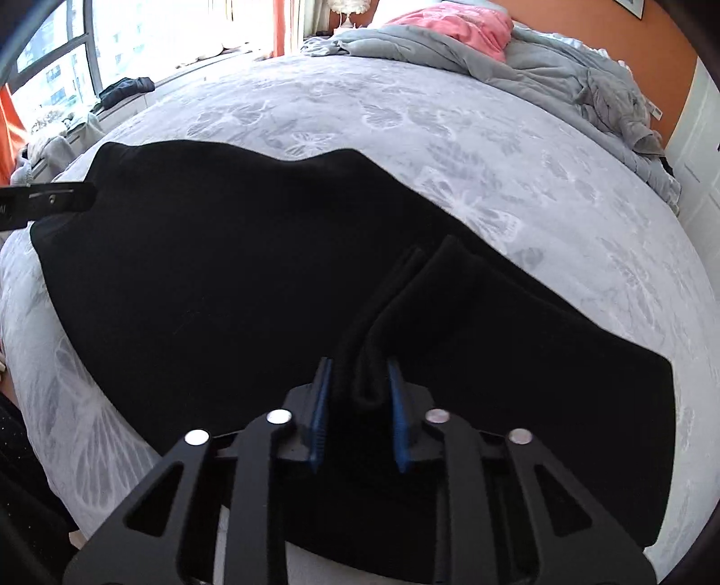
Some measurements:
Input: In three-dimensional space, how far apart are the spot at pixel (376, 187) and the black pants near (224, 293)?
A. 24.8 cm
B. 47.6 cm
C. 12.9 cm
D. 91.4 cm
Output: C
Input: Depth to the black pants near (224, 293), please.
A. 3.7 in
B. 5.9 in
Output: B
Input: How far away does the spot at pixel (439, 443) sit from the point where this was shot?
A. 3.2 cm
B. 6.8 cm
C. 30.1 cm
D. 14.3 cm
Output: B
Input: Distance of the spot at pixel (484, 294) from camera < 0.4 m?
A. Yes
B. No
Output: A
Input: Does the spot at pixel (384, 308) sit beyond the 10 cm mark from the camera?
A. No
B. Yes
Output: B
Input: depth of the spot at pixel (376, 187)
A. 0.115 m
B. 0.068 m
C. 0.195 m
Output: C
